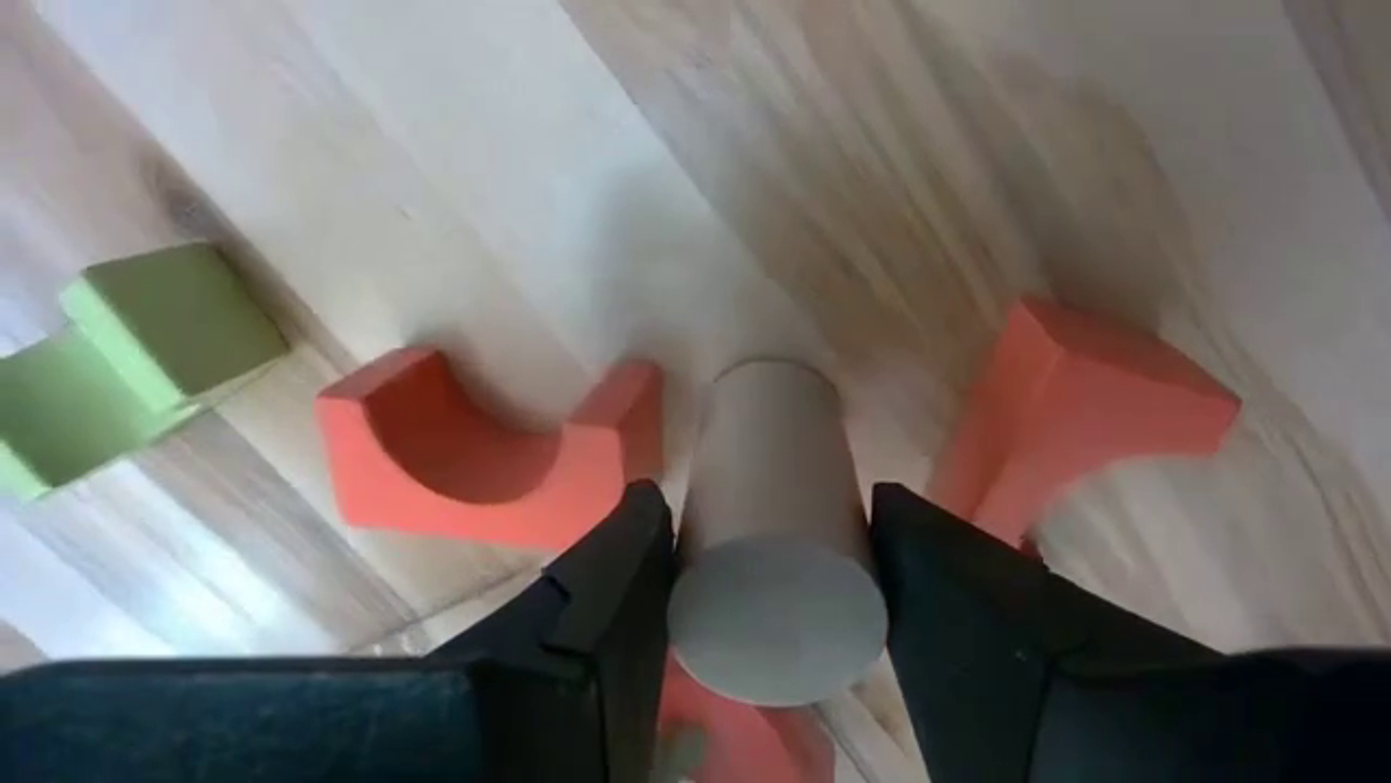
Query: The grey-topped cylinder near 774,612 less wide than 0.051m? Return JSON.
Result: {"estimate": true}
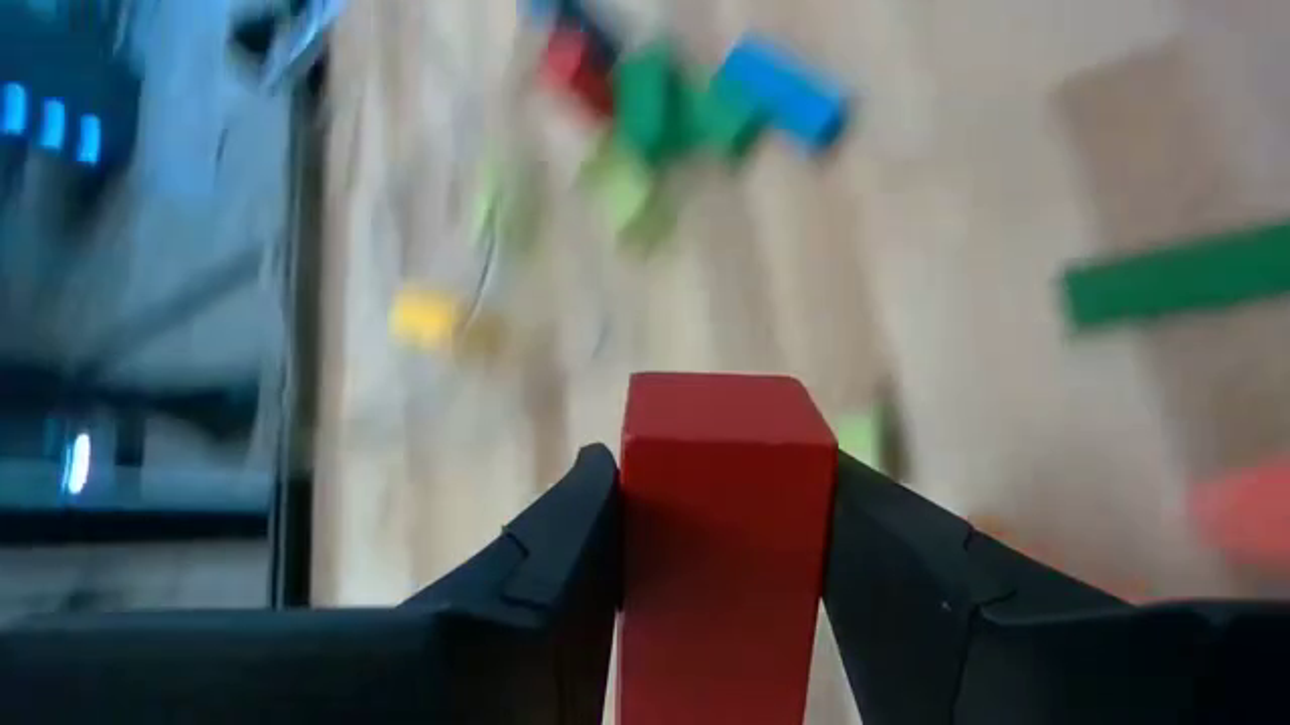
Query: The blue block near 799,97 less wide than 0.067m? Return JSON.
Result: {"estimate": true}
